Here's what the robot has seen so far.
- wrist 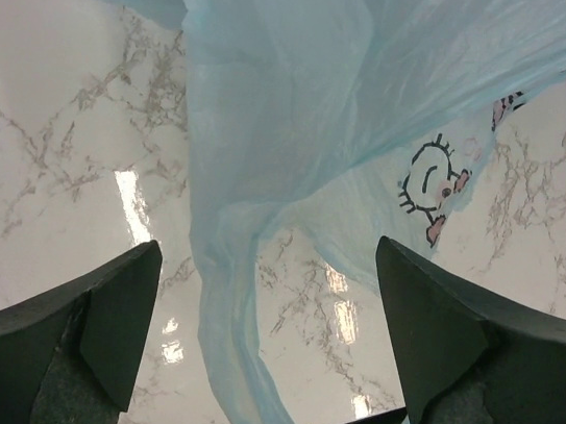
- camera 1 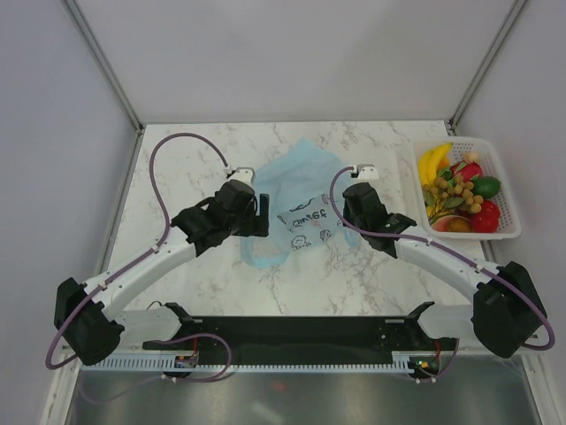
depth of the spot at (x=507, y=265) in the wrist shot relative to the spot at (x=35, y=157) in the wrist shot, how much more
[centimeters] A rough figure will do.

8

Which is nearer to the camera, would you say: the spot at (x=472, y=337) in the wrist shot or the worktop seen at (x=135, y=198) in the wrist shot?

spot at (x=472, y=337) in the wrist shot

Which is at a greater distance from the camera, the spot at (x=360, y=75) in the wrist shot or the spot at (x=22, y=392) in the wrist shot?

spot at (x=360, y=75) in the wrist shot

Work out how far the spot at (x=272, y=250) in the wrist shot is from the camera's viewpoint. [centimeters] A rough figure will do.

31

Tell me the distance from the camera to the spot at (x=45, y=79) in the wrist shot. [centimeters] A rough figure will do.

26

